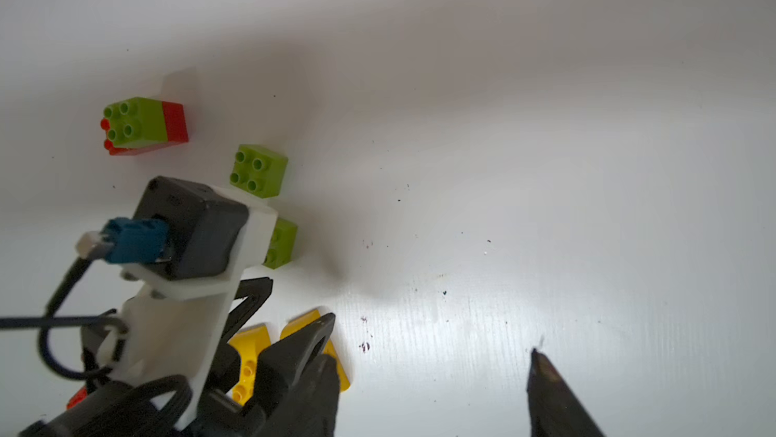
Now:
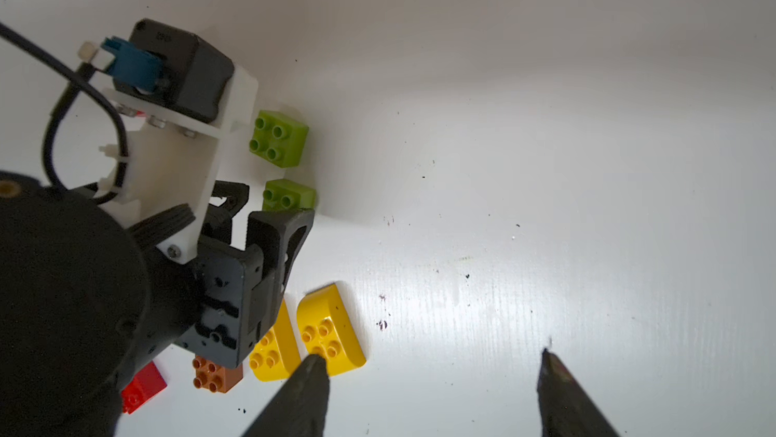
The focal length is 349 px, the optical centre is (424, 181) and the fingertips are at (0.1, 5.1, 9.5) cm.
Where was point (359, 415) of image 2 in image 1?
out of view
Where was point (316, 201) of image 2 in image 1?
[296, 231]
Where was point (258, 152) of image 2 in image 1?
[239, 185]
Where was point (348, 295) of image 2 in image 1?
[330, 320]
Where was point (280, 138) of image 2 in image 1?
[259, 170]
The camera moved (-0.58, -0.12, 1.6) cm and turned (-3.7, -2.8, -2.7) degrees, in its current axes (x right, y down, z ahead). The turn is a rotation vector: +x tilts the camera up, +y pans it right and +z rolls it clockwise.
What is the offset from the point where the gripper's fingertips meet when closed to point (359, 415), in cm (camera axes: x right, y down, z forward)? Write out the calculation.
Same point in image 1: out of view, so can't triangulate
Depth ≈ 28.0 cm
Right of the camera ≈ -5.2 cm
Down from the camera ≈ 17.5 cm
From the fingertips = (right, down, depth) − fingertips = (-5.2, 17.5, 28.0) − (0.1, 5.1, 9.5) = (-5.3, 12.4, 18.5) cm
If I closed now, would that point be between the fingertips? no
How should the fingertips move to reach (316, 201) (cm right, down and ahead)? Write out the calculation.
Same point in image 1: (296, 231)
Lens distortion: small
With the camera's turn undone = (296, 231) rotated by (3.7, 2.8, 2.7) degrees = (314, 202)
Shift in x = 314 − 316 = -2 px, too small to triangulate
Depth ≈ 27.2 cm
Right of the camera = (x − centre x) × depth / focal length = (316 − 424) × 27.2 / 349 = -8.4 cm
Down from the camera = (y − centre y) × depth / focal length = (201 − 181) × 27.2 / 349 = 1.6 cm
From the fingertips = (right, down, depth) − fingertips = (-8.4, 1.6, 27.2) − (0.1, 5.1, 9.5) = (-8.5, -3.5, 17.7) cm
If I closed now, would that point be between the fingertips? no
